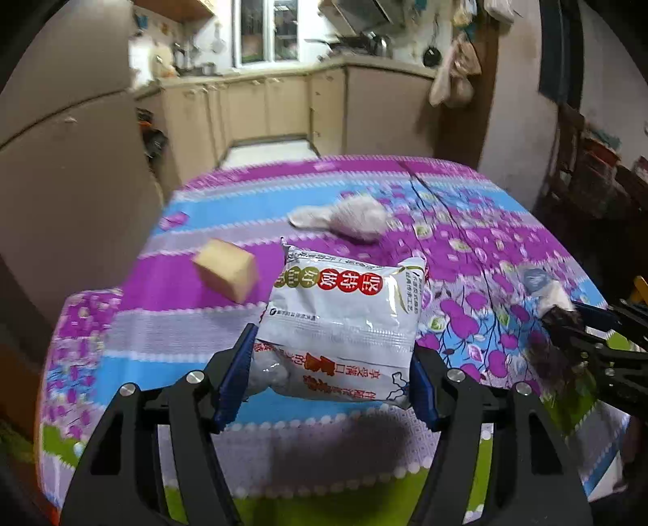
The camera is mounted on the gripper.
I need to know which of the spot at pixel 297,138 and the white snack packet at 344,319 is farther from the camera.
the spot at pixel 297,138
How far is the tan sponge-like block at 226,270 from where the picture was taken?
17.4 centimetres
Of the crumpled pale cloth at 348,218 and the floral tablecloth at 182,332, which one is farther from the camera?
the crumpled pale cloth
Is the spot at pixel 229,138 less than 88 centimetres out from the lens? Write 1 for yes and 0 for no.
0
